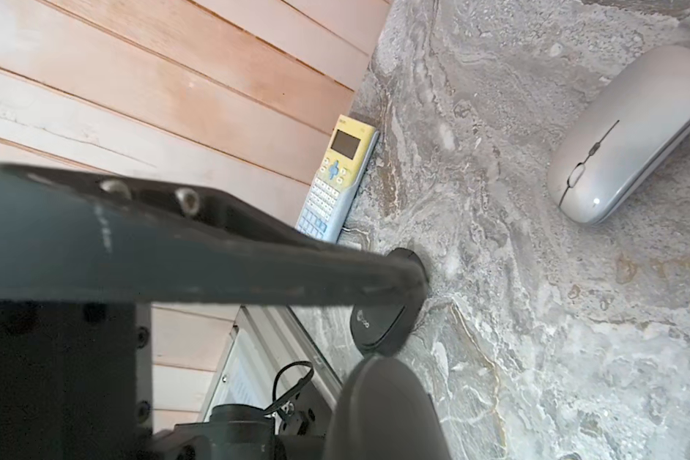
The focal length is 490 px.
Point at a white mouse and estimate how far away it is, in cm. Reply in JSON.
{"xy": [656, 100], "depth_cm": 27.9}
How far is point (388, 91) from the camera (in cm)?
53.7
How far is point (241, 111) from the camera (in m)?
0.60
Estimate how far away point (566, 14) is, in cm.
36.6
